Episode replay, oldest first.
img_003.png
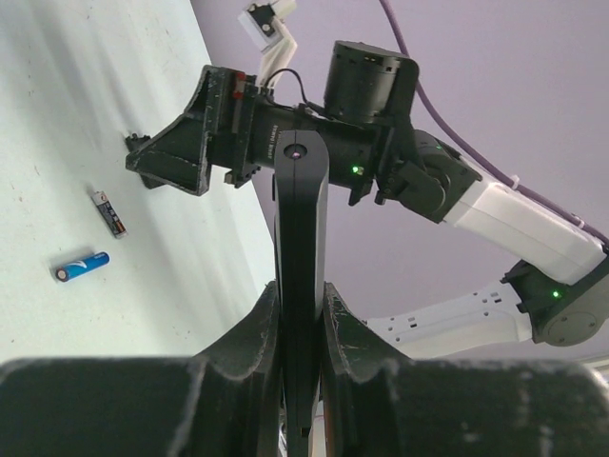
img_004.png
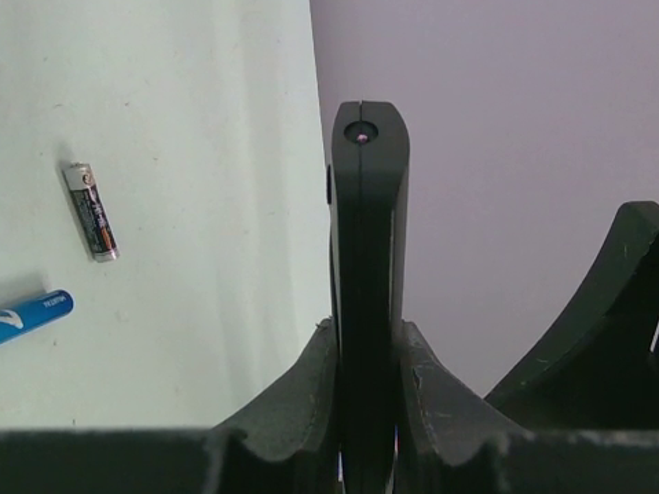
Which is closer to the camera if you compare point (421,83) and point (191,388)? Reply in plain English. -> Out of point (421,83) and point (191,388), closest to the camera is point (191,388).
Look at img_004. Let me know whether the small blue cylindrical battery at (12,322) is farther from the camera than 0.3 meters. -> no
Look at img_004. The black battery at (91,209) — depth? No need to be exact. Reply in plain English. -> The depth of the black battery at (91,209) is 0.24 meters.
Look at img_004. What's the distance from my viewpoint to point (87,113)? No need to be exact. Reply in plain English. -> The estimated depth of point (87,113) from the camera is 0.25 meters.
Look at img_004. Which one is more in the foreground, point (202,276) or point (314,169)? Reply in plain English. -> Looking at point (202,276) and point (314,169), what sits nearer the lens is point (202,276).
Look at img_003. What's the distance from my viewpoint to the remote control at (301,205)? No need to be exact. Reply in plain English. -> From the lens, the remote control at (301,205) is about 0.08 meters away.
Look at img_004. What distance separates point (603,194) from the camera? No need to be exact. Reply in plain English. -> Along the camera's viewing axis, point (603,194) is 0.65 meters out.
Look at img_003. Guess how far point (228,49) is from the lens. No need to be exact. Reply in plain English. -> The scene depth at point (228,49) is 0.78 meters.
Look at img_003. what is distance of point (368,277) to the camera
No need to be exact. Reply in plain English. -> The range from the camera to point (368,277) is 0.81 meters.
